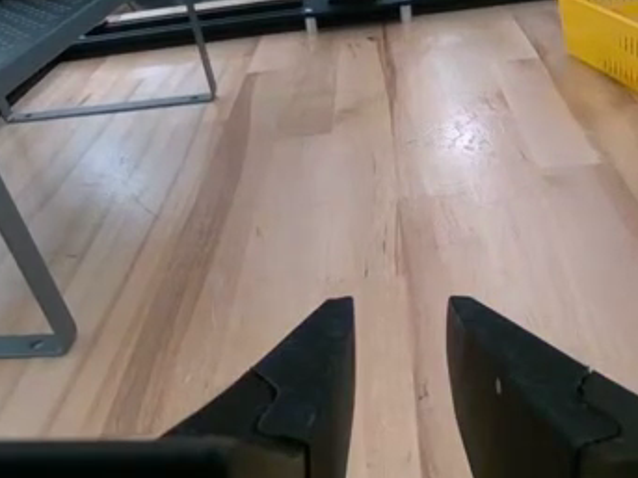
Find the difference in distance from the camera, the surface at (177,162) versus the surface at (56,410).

183 millimeters.

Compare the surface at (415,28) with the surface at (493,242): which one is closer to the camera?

The surface at (493,242).

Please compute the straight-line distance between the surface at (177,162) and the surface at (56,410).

229 millimeters.

